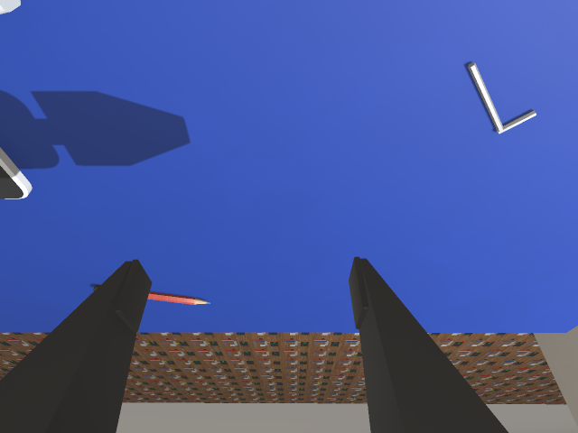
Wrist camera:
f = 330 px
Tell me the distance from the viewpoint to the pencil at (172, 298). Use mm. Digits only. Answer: 336
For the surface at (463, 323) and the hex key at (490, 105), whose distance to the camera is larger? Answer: surface at (463, 323)
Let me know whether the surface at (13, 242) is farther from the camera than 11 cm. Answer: yes
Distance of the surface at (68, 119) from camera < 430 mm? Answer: yes
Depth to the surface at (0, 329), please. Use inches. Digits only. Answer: 16.4
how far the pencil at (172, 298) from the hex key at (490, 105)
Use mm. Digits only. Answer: 310
